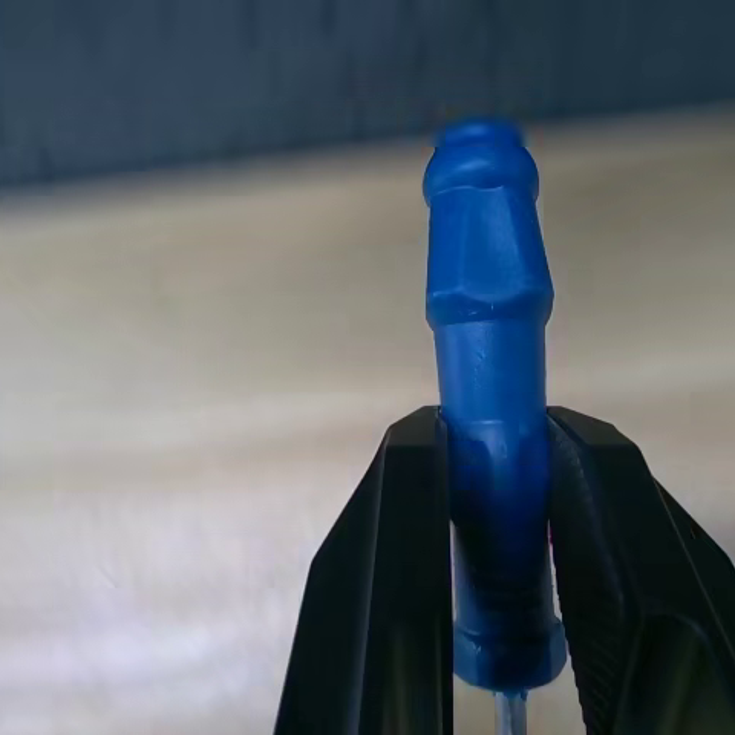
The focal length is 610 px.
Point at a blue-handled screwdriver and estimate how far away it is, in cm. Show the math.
Pixel: (487, 383)
Edge pixels: (484, 122), (503, 690)
Apparent span = sqrt((503 - 484)^2 + (690 - 122)^2) = 568 px
Actual span ≈ 8.8 cm
Distance = focal length * actual span / apparent span = 610 * 8.8 / 568 = 9.5 cm
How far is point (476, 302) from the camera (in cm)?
8.8
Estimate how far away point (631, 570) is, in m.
0.063
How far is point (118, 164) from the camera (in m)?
0.230
